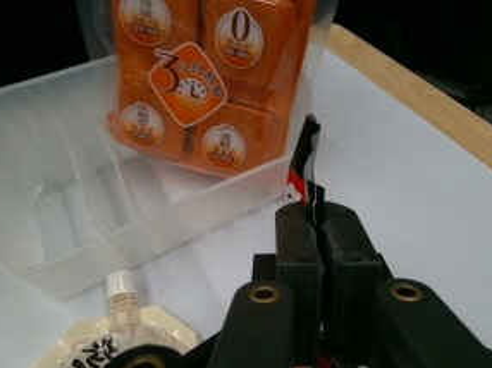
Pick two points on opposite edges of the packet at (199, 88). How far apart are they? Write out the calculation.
Real span ~ 14.9 cm
Endpoints: (117, 88), (310, 88)
Apparent span = 310 - 117 = 193 px
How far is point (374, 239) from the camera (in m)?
0.29
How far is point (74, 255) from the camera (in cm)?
22.7
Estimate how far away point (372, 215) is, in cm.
30.1
